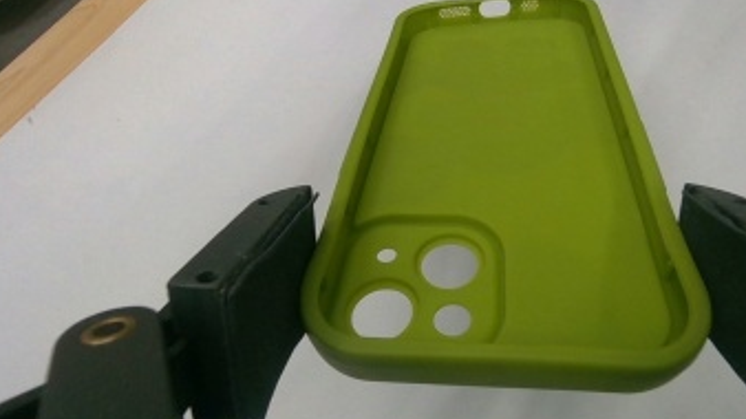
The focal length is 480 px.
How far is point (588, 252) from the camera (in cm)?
9.3
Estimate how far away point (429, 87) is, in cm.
16.2
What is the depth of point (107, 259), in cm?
24.8
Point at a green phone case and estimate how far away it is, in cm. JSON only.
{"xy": [506, 197], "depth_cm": 10.5}
